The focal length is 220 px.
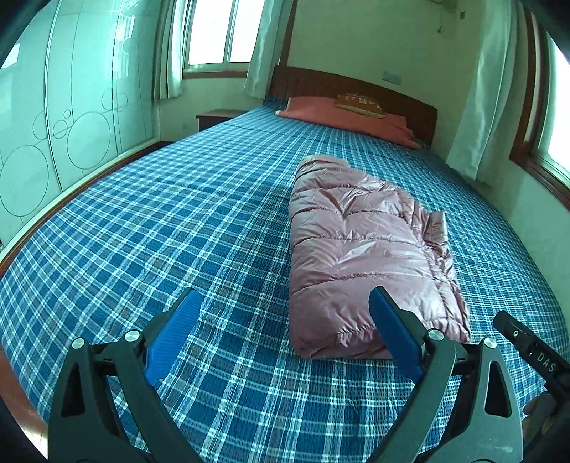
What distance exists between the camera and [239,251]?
31.8 centimetres

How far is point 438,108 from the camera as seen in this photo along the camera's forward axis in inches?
53.88

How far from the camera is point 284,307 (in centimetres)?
26.0

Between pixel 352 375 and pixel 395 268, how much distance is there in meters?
0.128

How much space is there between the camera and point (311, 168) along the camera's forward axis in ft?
1.249

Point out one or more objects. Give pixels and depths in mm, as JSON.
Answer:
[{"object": "plaid bed", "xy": [142, 221], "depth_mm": 325}]

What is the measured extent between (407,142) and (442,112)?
0.745 m

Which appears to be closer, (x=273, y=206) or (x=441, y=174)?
(x=273, y=206)

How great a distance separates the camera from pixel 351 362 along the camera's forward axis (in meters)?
0.208

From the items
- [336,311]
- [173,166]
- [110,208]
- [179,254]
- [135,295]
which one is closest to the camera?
[336,311]

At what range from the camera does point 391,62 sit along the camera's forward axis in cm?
127.4

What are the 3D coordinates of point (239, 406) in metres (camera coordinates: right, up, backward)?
(-0.044, -0.166, -0.156)

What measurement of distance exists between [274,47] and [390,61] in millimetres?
965

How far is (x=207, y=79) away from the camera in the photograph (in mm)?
1650

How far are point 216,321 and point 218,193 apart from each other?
27.6cm

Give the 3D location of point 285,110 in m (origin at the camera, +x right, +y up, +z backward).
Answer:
(-0.004, 0.814, -1.328)

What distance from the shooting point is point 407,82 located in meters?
1.338

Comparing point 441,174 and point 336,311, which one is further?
point 441,174
